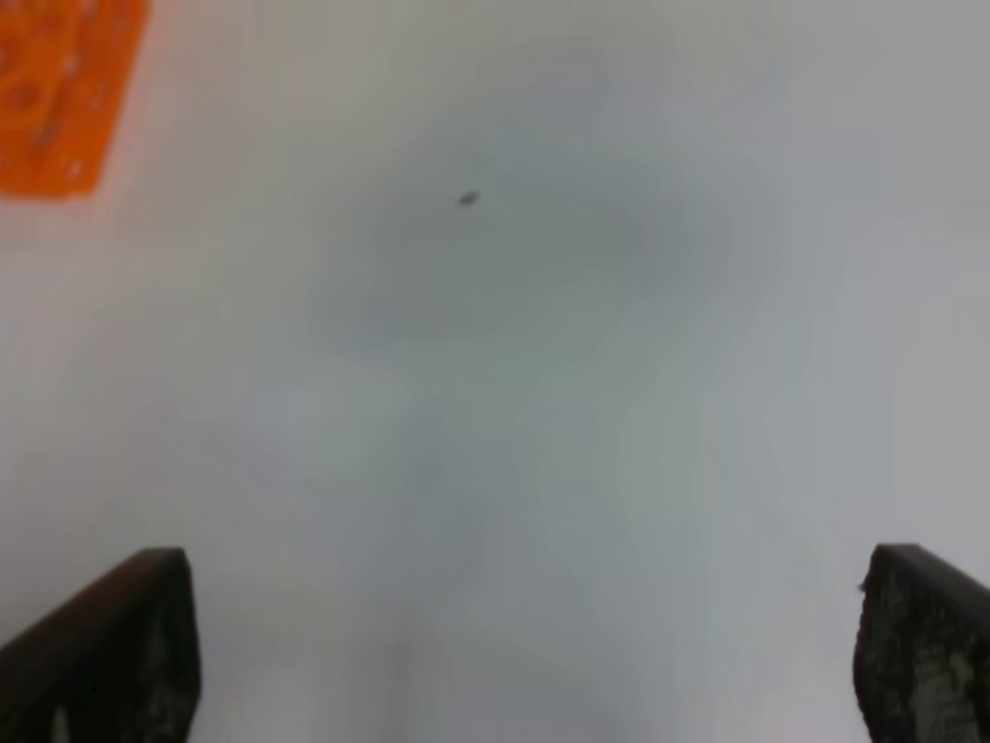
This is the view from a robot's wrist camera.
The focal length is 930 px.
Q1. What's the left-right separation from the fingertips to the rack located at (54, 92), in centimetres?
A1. 17.2 left

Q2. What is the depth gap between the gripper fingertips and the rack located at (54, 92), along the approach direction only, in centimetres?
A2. 27.9

